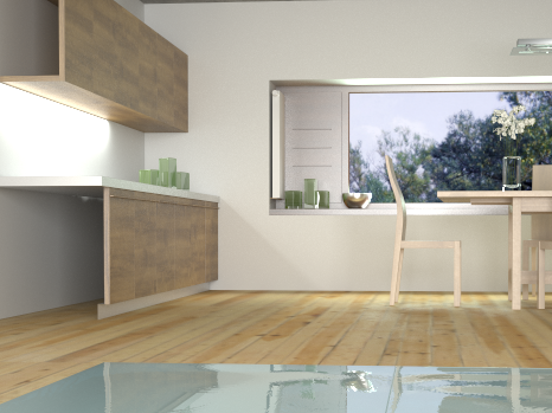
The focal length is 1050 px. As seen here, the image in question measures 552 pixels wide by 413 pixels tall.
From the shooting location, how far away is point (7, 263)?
6.14 metres

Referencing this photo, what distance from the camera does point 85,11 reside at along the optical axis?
6.39m

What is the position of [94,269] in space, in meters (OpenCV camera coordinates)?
(-1.32, 0.46, 7.71)

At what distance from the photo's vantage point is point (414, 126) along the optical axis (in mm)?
9214

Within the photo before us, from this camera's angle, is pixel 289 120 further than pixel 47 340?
Yes

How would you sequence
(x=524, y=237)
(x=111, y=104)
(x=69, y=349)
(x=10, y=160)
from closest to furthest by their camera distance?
(x=69, y=349) → (x=10, y=160) → (x=111, y=104) → (x=524, y=237)

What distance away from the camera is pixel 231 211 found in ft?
29.5

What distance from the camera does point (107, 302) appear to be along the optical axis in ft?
19.5

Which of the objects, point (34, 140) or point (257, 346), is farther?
point (34, 140)

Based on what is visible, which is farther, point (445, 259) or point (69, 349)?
point (445, 259)

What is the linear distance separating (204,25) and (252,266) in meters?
2.10

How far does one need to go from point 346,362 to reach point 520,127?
143 inches

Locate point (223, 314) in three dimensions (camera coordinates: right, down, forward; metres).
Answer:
(-0.32, 0.65, 6.33)

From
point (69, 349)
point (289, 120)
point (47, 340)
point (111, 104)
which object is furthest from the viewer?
point (289, 120)

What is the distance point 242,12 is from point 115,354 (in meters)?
5.28

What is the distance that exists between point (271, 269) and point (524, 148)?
2.43 metres

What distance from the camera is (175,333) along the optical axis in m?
5.15

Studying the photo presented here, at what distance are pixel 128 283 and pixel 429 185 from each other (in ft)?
12.1

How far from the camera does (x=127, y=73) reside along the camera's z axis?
725 centimetres

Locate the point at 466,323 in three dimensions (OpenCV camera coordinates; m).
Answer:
(1.03, 0.63, 5.63)

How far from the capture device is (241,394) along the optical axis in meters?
3.18

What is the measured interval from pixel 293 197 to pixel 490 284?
1.83 metres

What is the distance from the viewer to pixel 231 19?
9026 mm
